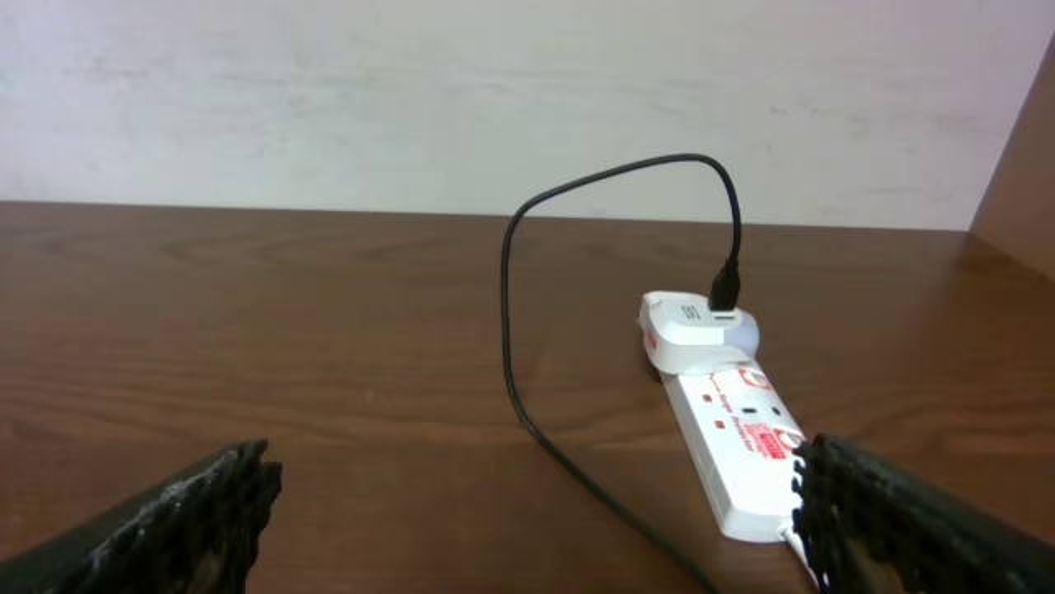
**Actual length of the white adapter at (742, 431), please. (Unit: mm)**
159

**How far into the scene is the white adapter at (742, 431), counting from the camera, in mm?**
295

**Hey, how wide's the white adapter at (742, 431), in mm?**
62

